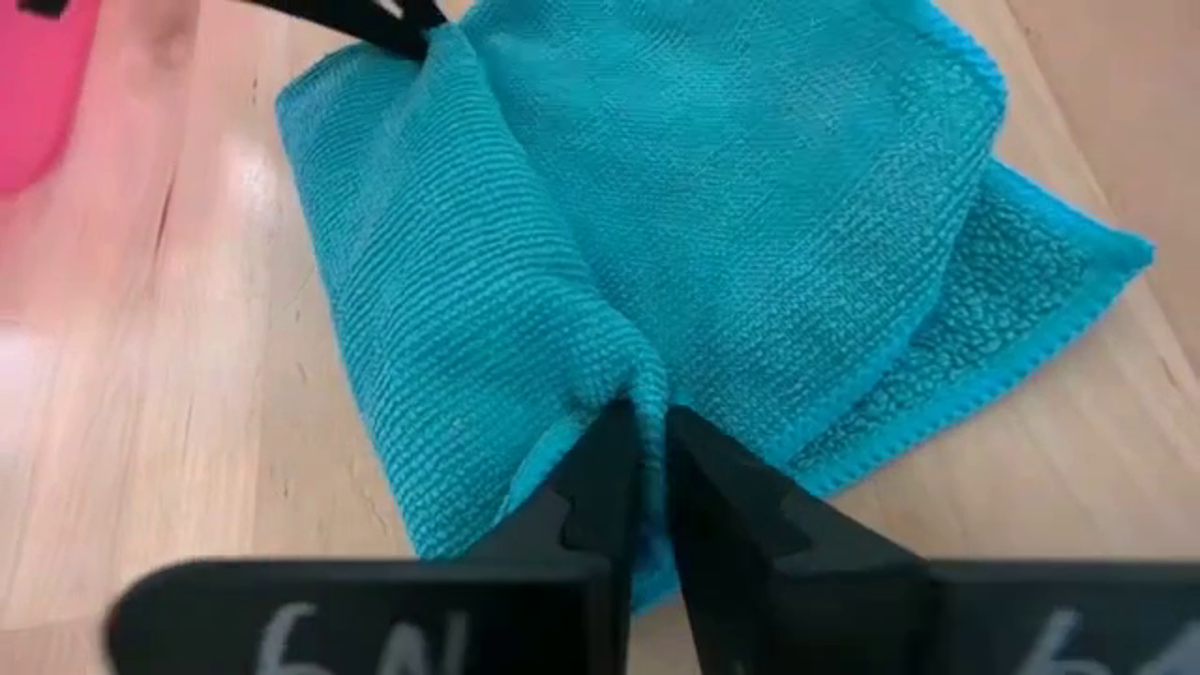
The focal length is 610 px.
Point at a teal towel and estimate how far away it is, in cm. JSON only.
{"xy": [629, 392], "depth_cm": 10.5}
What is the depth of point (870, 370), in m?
0.10
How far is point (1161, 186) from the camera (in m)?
0.10
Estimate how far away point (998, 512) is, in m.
0.09
